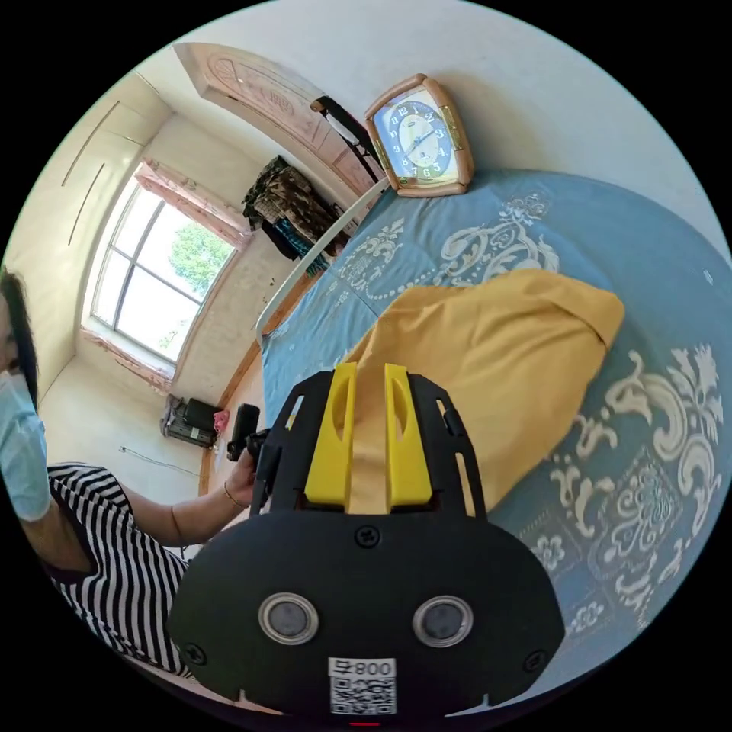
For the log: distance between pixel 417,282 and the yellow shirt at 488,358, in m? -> About 0.241 m apart.
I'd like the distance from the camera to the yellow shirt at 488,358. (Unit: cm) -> It's 22.6 cm away.
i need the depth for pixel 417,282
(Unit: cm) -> Close to 39.8 cm.
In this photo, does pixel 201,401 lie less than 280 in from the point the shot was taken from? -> Yes.
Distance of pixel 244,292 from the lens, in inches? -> Pixel 244,292 sits about 100.9 in away.
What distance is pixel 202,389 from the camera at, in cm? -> About 304.3 cm.
